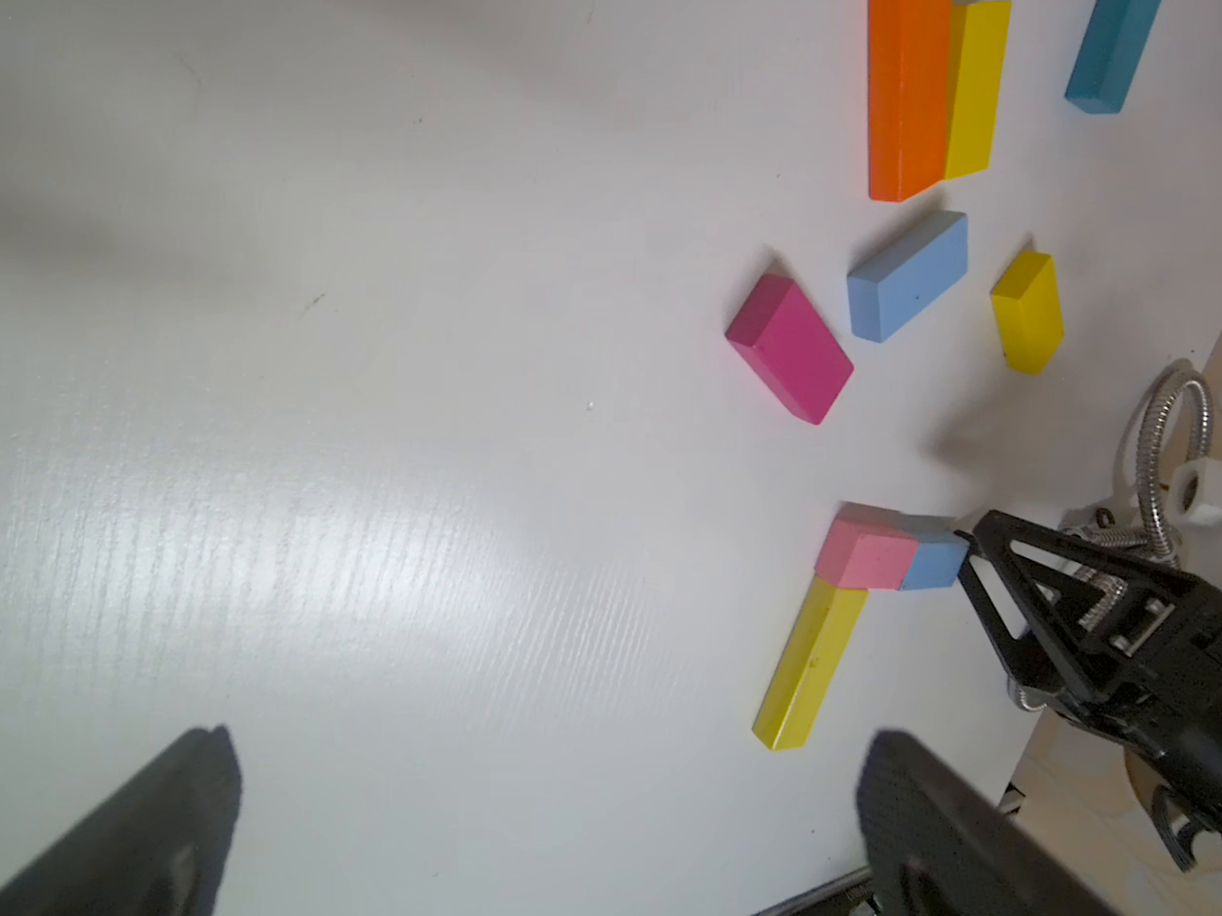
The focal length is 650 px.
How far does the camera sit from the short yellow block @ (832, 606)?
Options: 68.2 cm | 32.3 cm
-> 32.3 cm
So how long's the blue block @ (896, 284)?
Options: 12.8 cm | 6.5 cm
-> 6.5 cm
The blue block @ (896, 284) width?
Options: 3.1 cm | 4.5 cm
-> 3.1 cm
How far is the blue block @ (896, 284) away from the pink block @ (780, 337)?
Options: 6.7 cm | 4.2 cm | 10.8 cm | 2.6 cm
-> 6.7 cm
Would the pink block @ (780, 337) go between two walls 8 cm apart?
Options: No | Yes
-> Yes
